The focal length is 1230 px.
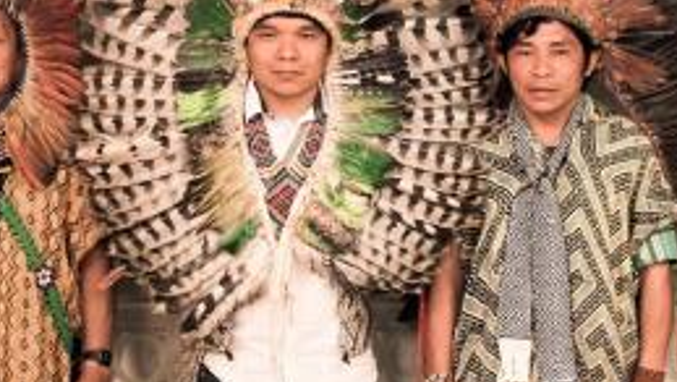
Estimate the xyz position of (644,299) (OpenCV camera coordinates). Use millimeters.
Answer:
(716, 254, 2836)

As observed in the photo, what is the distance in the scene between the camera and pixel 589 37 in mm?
2822

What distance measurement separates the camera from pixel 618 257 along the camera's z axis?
2.82m

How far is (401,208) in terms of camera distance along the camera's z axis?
2852mm

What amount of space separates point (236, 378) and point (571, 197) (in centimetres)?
87

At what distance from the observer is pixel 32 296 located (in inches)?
118

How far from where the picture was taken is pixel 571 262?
2.81m

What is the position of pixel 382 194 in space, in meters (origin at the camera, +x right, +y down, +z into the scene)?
(0.10, 0.01, 2.85)

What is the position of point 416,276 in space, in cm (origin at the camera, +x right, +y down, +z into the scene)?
(19, 20, 289)

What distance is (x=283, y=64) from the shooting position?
2.79m

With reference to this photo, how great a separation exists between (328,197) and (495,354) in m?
0.53

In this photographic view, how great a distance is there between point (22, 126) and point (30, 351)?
532mm

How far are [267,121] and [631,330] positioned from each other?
0.98 metres

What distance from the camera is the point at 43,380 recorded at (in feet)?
9.87

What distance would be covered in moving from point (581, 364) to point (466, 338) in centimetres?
28

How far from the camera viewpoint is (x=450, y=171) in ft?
9.36

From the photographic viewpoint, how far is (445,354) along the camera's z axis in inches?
114

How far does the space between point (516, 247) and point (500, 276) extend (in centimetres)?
8
